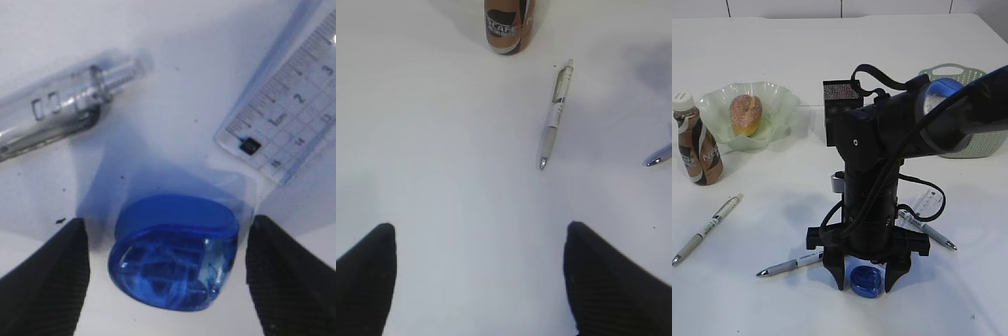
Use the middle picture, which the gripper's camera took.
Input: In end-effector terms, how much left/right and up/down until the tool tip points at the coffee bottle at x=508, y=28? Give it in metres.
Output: right by 0.035, up by 0.067
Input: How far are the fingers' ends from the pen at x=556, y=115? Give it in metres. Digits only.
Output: 0.320
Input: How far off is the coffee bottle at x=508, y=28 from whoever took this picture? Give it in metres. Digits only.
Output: 0.390
